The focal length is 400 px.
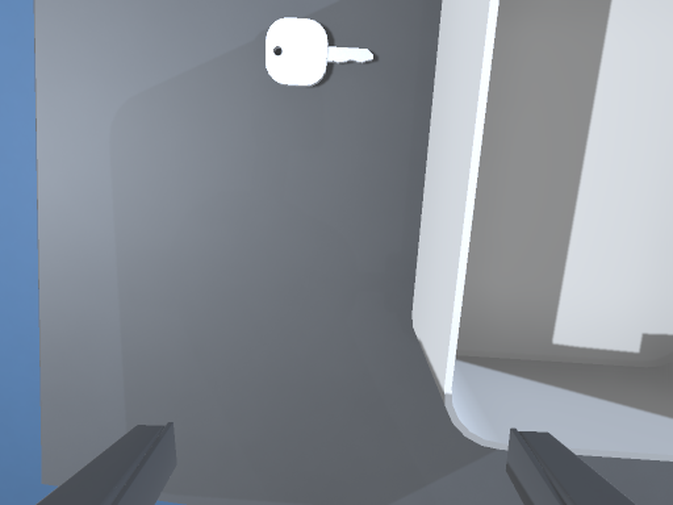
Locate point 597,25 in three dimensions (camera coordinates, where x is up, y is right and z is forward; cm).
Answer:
(9.7, 11.2, 17.1)

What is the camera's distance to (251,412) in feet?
0.71

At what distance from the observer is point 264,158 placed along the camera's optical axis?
0.19 m

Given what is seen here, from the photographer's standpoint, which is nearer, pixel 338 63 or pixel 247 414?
pixel 338 63

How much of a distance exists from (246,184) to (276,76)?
0.05 metres

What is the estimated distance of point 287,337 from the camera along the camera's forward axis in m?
0.21

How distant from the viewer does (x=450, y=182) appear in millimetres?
142

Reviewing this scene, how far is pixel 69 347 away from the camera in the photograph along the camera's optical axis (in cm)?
21.3

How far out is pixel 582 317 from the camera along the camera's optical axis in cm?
19.7

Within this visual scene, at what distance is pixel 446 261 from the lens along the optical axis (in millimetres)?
141

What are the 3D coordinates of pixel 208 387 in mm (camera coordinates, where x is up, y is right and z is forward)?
(-72, -69, 215)

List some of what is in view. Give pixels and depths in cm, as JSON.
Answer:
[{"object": "bin", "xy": [551, 224], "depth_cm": 18.9}, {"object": "key", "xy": [304, 53], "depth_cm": 17.7}]

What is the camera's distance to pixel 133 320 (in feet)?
0.68

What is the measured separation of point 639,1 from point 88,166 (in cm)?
25.7

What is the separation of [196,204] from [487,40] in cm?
14.3

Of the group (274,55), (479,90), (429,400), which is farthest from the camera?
(429,400)

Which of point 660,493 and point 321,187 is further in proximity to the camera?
point 660,493

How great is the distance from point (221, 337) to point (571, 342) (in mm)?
178
